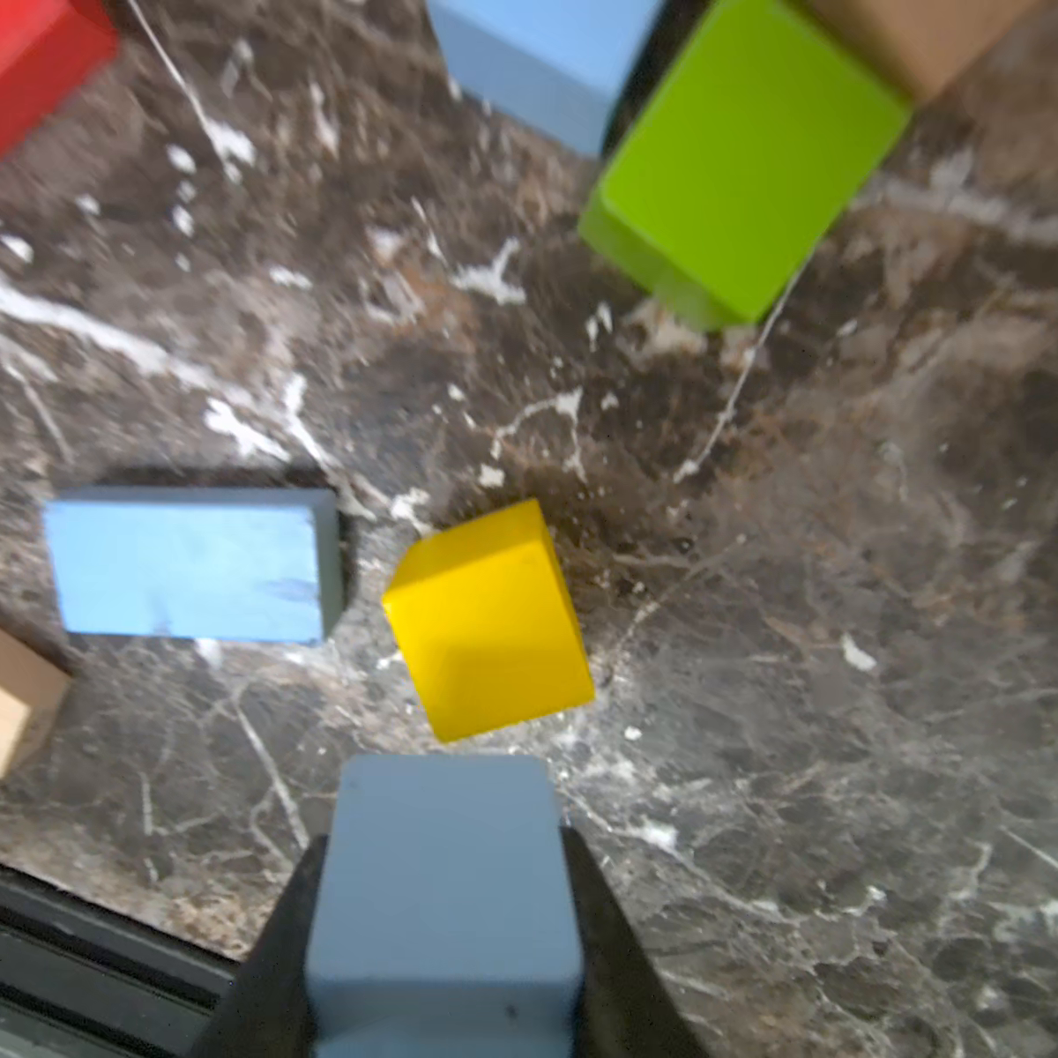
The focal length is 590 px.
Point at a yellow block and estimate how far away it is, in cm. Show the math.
Position in the image: (474, 600)
Edges: (403, 653), (568, 597)
Apparent size = √((568 - 403)² + (653 - 597)²) = 174 px
Physical size ≈ 3.0 cm
Distance = focal length × physical size / apparent size = 590 × 3.0 / 174 = 10.2 cm
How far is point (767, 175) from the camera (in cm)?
8.0
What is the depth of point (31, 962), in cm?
18.2
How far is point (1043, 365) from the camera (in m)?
0.11
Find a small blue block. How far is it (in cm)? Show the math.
Position in the image: (186, 563)
Edges: (193, 637), (195, 488)
Apparent size = √((195 - 193)² + (637 - 488)²) = 149 px
Physical size ≈ 3.0 cm
Distance = focal length × physical size / apparent size = 590 × 3.0 / 149 = 11.9 cm
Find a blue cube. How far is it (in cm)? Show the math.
Position in the image: (444, 949)
Edges: (316, 906), (573, 906)
Apparent size = 573 - 316 = 257 px
Physical size ≈ 3.0 cm
Distance = focal length × physical size / apparent size = 590 × 3.0 / 257 = 6.9 cm
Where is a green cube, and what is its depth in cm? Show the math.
Position in the image: (768, 126)
Edges: (652, 97), (825, 229)
Apparent size = √((825 - 652)² + (229 - 97)²) = 218 px
Physical size ≈ 2.9 cm
Distance = focal length × physical size / apparent size = 590 × 2.9 / 218 = 7.8 cm
